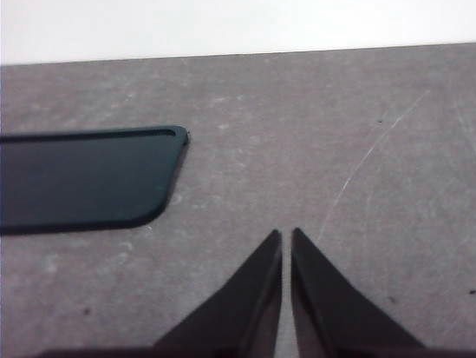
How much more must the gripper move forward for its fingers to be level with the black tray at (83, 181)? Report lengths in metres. 0.232 metres
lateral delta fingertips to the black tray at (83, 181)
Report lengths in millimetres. 190 millimetres to the left
